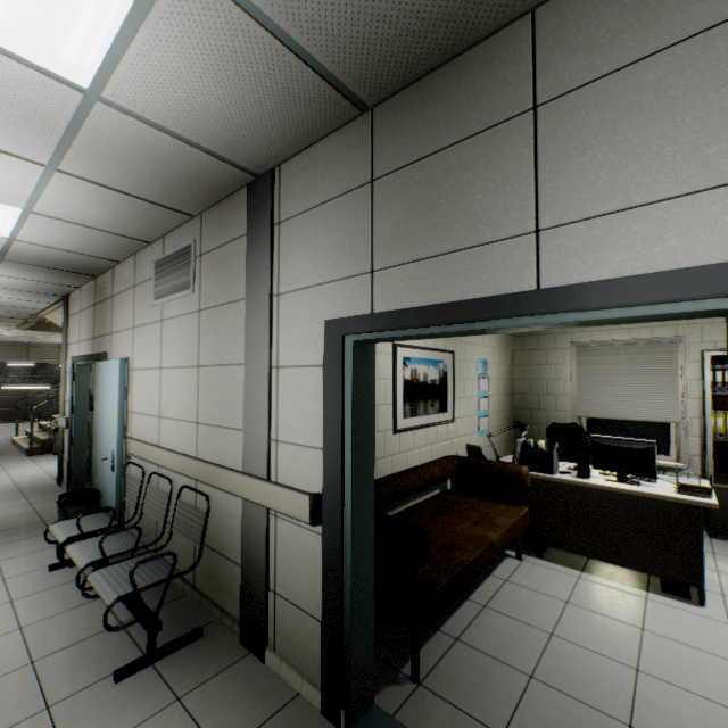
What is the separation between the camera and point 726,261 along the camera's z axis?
106cm

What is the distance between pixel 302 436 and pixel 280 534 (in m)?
0.68

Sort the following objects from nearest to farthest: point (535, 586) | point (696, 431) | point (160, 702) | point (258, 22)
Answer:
point (258, 22) → point (160, 702) → point (535, 586) → point (696, 431)

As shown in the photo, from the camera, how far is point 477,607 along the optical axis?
9.69 ft

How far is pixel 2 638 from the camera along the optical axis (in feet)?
8.48

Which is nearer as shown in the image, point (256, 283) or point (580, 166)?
point (580, 166)

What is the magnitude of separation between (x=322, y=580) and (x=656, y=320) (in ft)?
6.60

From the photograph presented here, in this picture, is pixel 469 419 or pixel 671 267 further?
pixel 469 419

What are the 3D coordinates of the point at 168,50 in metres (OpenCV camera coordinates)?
(-0.86, -1.38, 1.60)

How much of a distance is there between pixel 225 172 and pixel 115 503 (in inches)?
135

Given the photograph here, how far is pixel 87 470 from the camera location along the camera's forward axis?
595 cm

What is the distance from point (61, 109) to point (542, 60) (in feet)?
7.81

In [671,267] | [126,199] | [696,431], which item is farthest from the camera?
[696,431]

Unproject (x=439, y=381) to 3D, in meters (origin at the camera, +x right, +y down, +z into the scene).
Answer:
(0.89, 0.21, 4.30)

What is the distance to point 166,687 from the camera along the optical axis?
2.18 meters

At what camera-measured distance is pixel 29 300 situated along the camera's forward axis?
6.88 metres

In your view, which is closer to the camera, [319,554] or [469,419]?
[319,554]

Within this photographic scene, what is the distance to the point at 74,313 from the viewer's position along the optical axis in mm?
6086

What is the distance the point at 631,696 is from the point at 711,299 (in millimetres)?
2451

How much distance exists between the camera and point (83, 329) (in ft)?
18.6

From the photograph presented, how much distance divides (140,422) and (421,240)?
148 inches

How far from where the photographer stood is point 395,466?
3607 millimetres

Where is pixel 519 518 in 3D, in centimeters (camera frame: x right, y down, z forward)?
(148, 147, 347)
